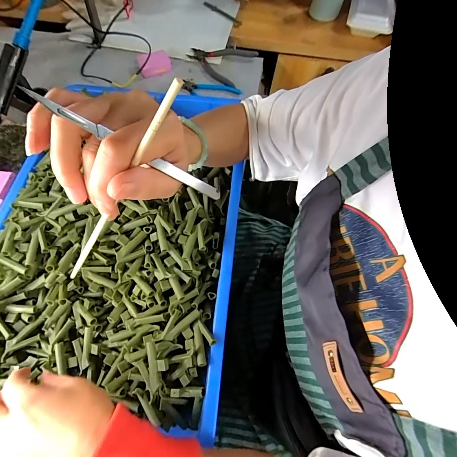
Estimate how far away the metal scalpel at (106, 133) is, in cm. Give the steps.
Endpoints: (21, 89), (219, 197)
True span ≈ 15.3 cm
Apparent span = √((219 - 21)² + (197 - 89)²) = 226 px
Focal length ≈ 270 px
Depth = focal length × true span / apparent span = 270 × 15.3 / 226 = 18.3 cm
